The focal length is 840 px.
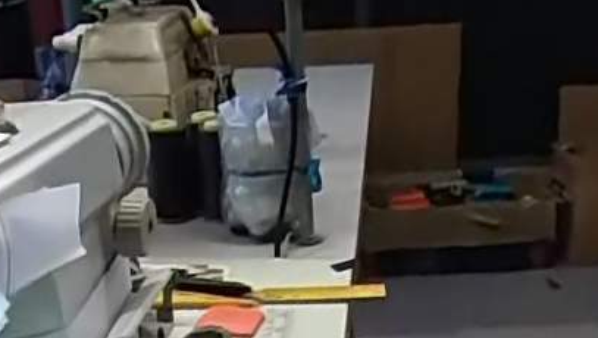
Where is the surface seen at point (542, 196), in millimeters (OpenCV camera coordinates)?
(780, 87, 2726)

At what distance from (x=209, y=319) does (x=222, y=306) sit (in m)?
0.028

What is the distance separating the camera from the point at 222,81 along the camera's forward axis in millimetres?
1348

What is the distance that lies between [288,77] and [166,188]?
10.10 inches

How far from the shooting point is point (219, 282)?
767mm

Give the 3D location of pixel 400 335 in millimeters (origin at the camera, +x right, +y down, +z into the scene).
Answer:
(268, 441, 2239)

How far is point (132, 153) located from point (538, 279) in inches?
84.86

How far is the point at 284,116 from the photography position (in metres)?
0.875

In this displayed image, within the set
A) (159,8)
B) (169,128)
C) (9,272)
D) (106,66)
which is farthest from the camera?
(159,8)

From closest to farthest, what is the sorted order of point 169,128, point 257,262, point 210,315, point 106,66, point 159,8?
point 210,315 → point 257,262 → point 169,128 → point 106,66 → point 159,8

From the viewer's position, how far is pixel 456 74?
109.74 inches

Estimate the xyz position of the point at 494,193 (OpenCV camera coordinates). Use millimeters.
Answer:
(637, 79, 2772)

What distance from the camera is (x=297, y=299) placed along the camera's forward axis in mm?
759

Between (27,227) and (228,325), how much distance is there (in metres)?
0.306

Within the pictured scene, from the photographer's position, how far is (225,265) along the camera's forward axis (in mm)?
824

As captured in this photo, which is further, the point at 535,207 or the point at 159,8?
the point at 535,207

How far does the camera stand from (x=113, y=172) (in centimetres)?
60.4

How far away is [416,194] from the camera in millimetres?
2833

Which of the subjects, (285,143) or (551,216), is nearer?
(285,143)

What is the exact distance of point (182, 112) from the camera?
111.8 centimetres

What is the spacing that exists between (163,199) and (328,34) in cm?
152.6

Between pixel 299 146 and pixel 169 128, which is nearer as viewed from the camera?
pixel 299 146

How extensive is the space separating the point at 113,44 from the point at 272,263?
427mm
